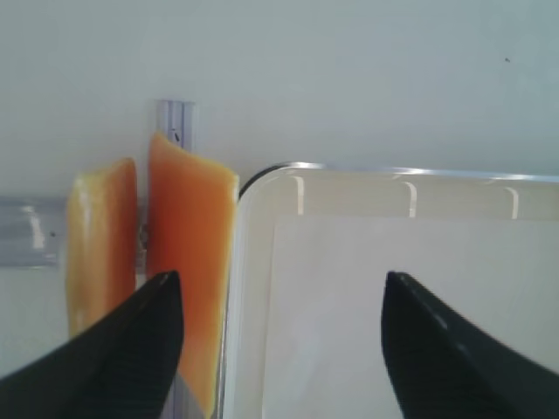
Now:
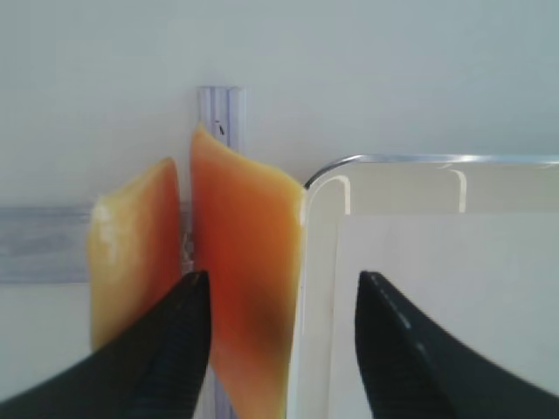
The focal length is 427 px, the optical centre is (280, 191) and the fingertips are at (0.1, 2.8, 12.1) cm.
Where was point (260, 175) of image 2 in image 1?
[205, 168]
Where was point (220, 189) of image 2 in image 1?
[173, 182]
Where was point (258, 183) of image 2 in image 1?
[203, 174]
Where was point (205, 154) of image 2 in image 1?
[161, 154]
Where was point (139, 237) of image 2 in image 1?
[107, 210]
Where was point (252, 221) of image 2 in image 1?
[198, 204]
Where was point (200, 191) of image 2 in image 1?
[156, 187]
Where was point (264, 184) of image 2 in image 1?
[207, 174]
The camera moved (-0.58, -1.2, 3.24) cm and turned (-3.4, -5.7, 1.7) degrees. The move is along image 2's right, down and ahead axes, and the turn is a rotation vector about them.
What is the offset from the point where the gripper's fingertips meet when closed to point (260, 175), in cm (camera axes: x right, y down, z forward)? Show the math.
Same point in image 1: (205, 168)
Lens distortion: small
Without the rotation = (205, 168) rotated by (3.4, 5.7, -1.7) degrees = (247, 145)
Shift in y = 145 − 175 = -30 px
Pixels from centre = 145 − 191 = -46 px
Depth = (focal length × move down − pixels from centre × move ahead) / shift = (427 × (-1.2) − (-46) × 3.24) / (-30) = (-512.4 − (-149.04)) / (-30) = -363.36 / (-30) = 12.1 cm
Right of the camera = (x − centre x) × depth / focal length = (260 − 280) × 12.1 / 427 = -0.6 cm
Down from the camera = (y − centre y) × depth / focal length = (175 − 191) × 12.1 / 427 = -0.5 cm
From the fingertips = (right, down, depth) − fingertips = (-0.6, -0.5, 12.1) − (0.1, 2.8, 12.1) = (-0.7, -3.3, 0.0) cm
Between the fingers? no
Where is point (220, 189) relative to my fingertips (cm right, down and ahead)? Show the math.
Same point in image 1: (173, 182)
Lens distortion: small
Without the rotation = (173, 182) rotated by (3.4, 5.7, -1.7) degrees = (216, 160)
Shift in y = 160 − 189 = -29 px
Pixels from centre = 160 − 191 = -31 px
Depth = (focal length × move down − pixels from centre × move ahead) / shift = (427 × (-1.2) − (-31) × 3.24) / (-29) = (-512.4 − (-100.44)) / (-29) = -411.96 / (-29) = 14.2 cm
Right of the camera = (x − centre x) × depth / focal length = (220 − 280) × 14.2 / 427 = -2.0 cm
Down from the camera = (y − centre y) × depth / focal length = (189 − 191) × 14.2 / 427 = -0.1 cm
From the fingertips = (right, down, depth) − fingertips = (-2.0, -0.1, 14.2) − (0.1, 2.8, 12.1) = (-2.1, -2.9, 2.1) cm
Between the fingers? no
